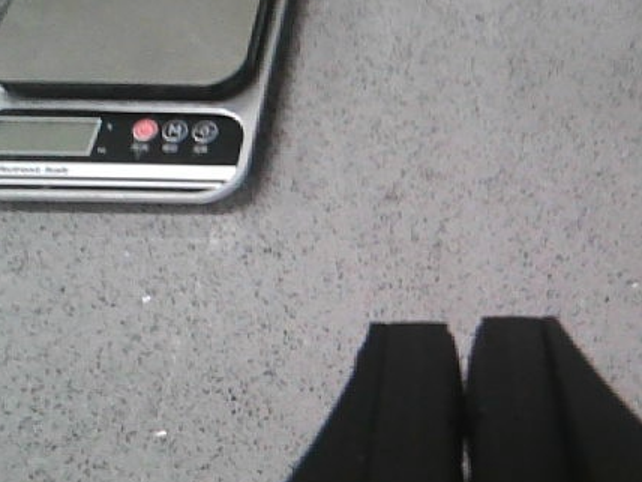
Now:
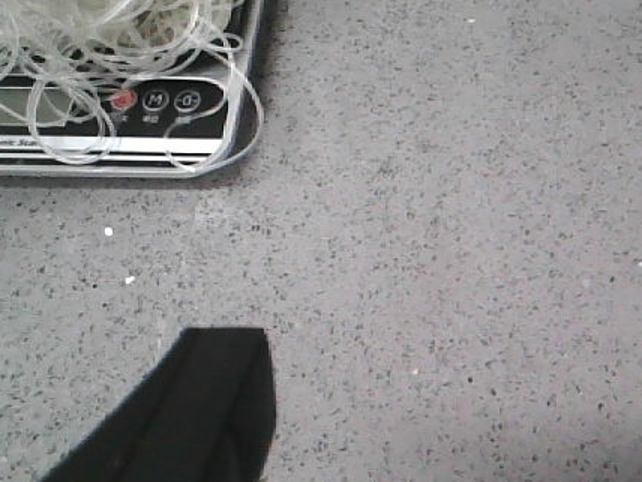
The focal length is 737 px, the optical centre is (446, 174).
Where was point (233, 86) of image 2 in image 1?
[248, 118]
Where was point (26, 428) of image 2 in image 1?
[45, 439]
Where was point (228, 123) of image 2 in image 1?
[243, 152]
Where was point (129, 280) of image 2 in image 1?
[146, 299]
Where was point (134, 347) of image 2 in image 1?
[149, 362]
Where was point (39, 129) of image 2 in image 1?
[65, 158]
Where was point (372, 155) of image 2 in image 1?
[378, 183]
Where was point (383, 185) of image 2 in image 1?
[388, 210]
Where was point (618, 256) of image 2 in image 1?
[613, 277]
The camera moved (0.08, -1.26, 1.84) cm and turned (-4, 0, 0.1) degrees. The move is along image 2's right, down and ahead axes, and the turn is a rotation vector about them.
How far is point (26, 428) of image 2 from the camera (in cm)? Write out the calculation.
Match in image 1: (45, 439)
Lens distortion: small
Without the rotation = (45, 439) rotated by (4, 0, -0.1) degrees = (54, 383)
Parallax in y = 383 - 428 = -45 px
Pixels from centre = 383 - 174 = 209 px
Depth = (focal length * move down - pixels from centre * move ahead) / parallax = (737 * (-1.26) - 209 * 1.84) / (-45) = (-928.62 - 384.56) / (-45) = -1313.18 / (-45) = 29.2 cm
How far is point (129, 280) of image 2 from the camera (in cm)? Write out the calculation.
Match in image 1: (146, 299)
Lens distortion: small
Without the rotation = (146, 299) rotated by (4, 0, -0.1) degrees = (149, 247)
Parallax in y = 247 - 280 = -33 px
Pixels from centre = 247 - 174 = 73 px
Depth = (focal length * move down - pixels from centre * move ahead) / parallax = (737 * (-1.26) - 73 * 1.84) / (-33) = (-928.62 - 134.32) / (-33) = -1062.94 / (-33) = 32.2 cm
